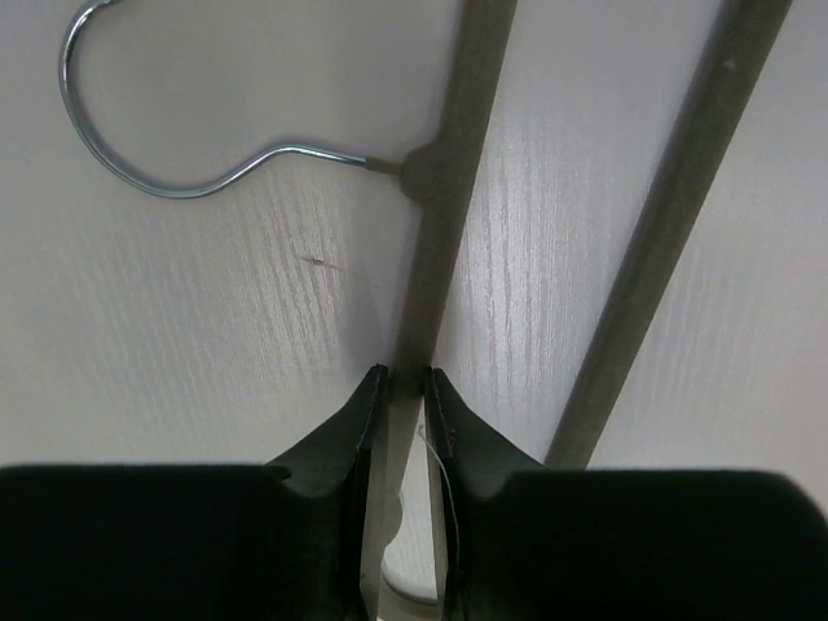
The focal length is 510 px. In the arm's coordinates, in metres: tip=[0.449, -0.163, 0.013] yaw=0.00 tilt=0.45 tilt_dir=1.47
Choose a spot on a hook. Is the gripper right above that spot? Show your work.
Hook: at (119, 167)
Where the gripper would land: (408, 366)
Gap right in the image ≈ -0.075 m
Gap up in the image ≈ 0.060 m
Image right, in the arm's axes = (cos(yaw), sin(yaw)) = (cos(0.00), sin(0.00)) = (1.000, 0.000)
Image up, in the arm's axes = (-sin(yaw), cos(yaw)) = (0.000, 1.000)
Move = gap right × image right + gap up × image up = -0.075 × (1.000, 0.000) + 0.060 × (0.000, 1.000) = (-0.075, 0.060) m
Goal = tip + move = (0.449, -0.163) + (-0.075, 0.060) = (0.374, -0.103) m
Distance to move = √((-0.075)² + 0.060²) = 0.096 m
Lined up (within 0.02 m)? 0.096 ≥ 0.02, so no
